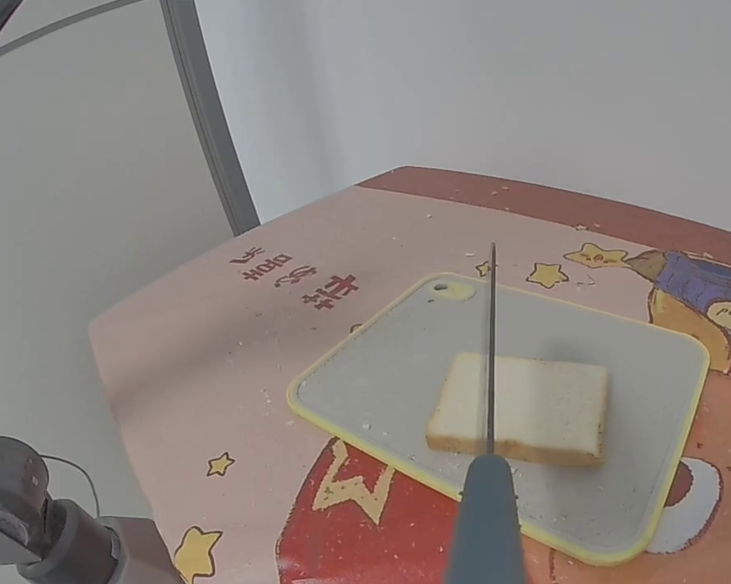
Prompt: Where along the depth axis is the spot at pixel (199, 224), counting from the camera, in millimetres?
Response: 815

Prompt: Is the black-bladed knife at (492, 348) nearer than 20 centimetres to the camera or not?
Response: No.

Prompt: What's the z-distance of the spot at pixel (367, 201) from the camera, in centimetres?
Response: 68.0

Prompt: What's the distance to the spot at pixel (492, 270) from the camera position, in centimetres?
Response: 40.0

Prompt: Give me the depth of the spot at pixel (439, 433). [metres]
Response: 0.232

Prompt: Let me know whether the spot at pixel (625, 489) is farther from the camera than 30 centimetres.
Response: No.

